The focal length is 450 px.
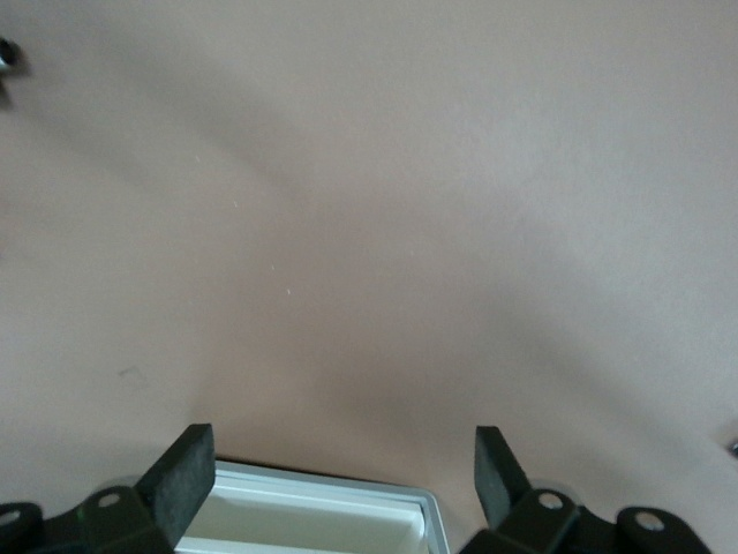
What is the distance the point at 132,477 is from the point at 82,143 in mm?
347

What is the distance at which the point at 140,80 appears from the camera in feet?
1.00

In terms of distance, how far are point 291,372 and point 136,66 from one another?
0.28 m

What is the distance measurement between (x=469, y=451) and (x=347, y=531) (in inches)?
6.44

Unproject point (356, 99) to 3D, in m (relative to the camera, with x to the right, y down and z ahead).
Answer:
(-0.011, -0.130, 0.318)

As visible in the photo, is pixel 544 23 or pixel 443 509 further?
pixel 443 509

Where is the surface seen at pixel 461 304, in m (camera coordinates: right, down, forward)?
(0.080, 0.020, 0.400)

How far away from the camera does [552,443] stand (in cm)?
48.8

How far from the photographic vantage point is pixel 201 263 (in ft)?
1.21

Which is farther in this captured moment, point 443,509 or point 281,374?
point 443,509

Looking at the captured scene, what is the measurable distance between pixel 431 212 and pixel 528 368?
0.631ft

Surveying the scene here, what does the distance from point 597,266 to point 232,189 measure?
0.32m

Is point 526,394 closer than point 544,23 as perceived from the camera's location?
No

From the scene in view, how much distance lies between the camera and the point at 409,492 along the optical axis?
0.50m

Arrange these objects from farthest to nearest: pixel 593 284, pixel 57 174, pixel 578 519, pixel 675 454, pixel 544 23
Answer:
pixel 675 454
pixel 593 284
pixel 57 174
pixel 544 23
pixel 578 519

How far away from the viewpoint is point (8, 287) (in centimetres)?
36.7

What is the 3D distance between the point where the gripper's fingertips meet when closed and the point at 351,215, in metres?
0.23

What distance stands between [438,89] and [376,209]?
0.10m

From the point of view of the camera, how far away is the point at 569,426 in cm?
47.8

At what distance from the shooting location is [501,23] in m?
0.30

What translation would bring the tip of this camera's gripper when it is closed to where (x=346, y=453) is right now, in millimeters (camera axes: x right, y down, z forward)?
(-17, 120, 311)

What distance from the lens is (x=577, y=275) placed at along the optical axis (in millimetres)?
394

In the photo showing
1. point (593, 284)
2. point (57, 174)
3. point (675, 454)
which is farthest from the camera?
point (675, 454)

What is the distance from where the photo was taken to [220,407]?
17.24 inches

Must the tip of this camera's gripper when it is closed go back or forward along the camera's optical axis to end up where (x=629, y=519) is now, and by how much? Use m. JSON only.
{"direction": "back", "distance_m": 0.067}

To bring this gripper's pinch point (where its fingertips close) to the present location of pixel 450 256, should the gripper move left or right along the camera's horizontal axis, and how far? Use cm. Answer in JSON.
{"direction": "right", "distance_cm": 7.6}

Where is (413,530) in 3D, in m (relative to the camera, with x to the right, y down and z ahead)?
(0.045, 0.277, 0.495)
